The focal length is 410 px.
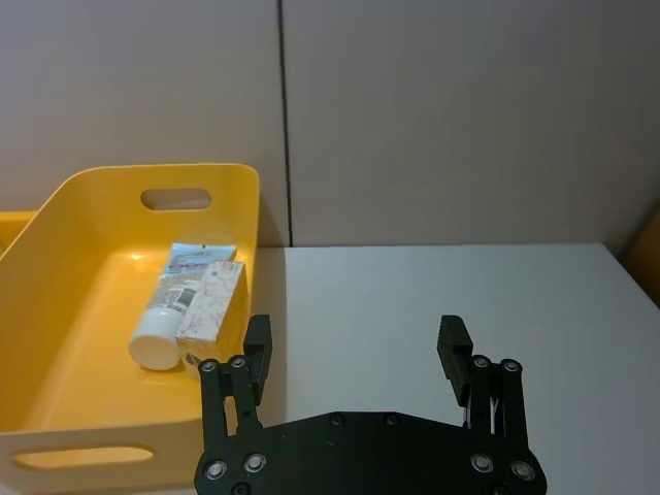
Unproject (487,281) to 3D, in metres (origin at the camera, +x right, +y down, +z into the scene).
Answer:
(0.186, 0.040, 0.485)

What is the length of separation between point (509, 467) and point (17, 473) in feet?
0.997

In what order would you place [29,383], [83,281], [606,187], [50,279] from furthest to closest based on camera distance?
[606,187] > [83,281] > [50,279] > [29,383]

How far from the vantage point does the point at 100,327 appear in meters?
0.416

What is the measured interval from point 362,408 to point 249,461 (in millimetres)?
273

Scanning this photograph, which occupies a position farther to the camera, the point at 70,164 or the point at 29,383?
the point at 70,164

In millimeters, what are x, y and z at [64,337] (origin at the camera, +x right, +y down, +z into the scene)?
(-260, 88, 389)

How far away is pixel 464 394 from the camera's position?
0.144 meters

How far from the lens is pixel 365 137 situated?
431 mm

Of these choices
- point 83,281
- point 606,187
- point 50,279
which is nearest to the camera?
point 50,279

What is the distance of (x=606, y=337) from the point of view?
0.426m

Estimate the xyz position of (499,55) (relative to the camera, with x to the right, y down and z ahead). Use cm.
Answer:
(15.8, -18.2, 38.0)

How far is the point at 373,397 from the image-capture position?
0.372 metres

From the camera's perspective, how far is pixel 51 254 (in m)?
0.381

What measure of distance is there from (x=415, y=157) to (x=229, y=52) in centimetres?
21.7

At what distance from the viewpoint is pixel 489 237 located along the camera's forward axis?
52.8cm

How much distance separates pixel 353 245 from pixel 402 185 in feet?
0.349

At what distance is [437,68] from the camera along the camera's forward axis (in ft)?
1.267

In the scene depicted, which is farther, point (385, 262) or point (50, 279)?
point (385, 262)

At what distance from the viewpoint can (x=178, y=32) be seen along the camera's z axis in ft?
1.174

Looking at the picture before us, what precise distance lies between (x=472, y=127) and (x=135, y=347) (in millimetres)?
394

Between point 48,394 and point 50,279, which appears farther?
point 50,279

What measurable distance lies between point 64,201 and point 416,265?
394 mm
